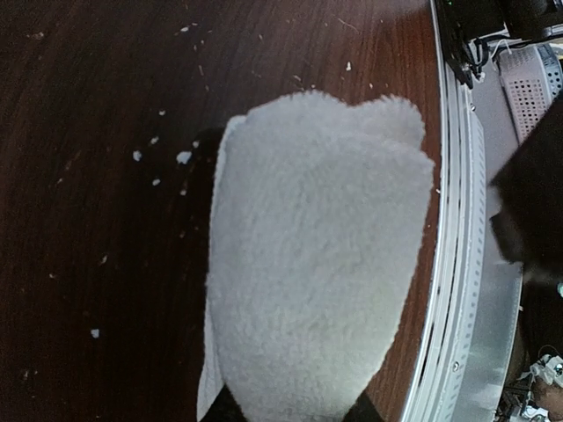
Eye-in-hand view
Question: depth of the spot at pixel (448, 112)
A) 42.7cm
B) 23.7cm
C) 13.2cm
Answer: B

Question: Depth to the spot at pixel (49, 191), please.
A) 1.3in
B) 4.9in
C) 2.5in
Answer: C

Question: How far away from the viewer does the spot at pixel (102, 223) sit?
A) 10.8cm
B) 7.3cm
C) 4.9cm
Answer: B

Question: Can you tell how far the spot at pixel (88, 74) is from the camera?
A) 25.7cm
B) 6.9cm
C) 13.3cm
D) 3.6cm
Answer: B

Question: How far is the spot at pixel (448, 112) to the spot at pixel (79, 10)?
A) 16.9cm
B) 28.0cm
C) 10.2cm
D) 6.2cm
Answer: B

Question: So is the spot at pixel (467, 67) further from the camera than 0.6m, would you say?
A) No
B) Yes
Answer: A

